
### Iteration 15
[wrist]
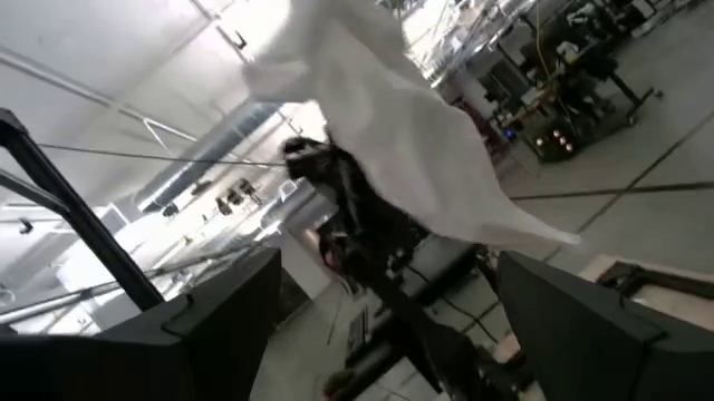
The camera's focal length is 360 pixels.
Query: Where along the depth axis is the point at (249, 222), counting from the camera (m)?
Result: 4.86 m.
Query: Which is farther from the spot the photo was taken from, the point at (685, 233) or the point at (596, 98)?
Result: The point at (596, 98).
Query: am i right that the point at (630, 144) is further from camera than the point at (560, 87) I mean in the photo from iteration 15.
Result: No.

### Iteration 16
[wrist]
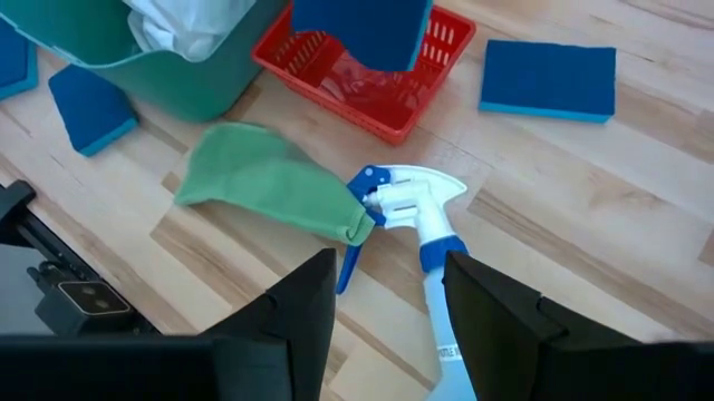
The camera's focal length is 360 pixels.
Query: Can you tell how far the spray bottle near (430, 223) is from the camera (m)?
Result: 0.25 m.

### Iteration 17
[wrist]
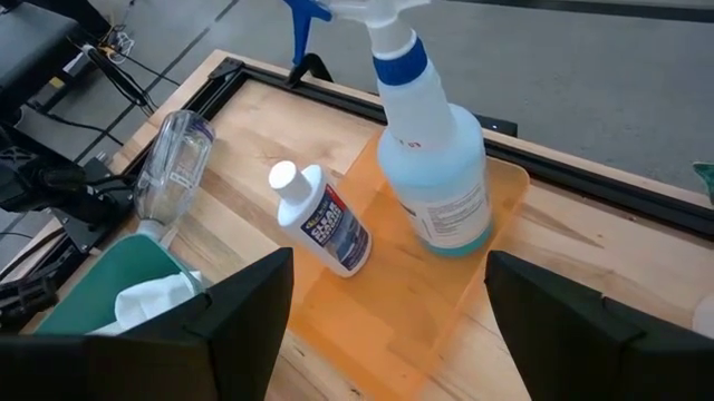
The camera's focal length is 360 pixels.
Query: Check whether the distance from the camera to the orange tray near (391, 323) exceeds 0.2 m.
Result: Yes.
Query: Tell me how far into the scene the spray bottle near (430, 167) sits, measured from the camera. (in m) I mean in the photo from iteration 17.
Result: 0.27 m.
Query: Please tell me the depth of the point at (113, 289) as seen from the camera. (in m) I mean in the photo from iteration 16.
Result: 0.33 m.
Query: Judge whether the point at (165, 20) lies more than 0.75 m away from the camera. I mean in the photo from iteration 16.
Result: No.
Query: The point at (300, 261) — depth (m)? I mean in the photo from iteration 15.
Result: 5.17 m.
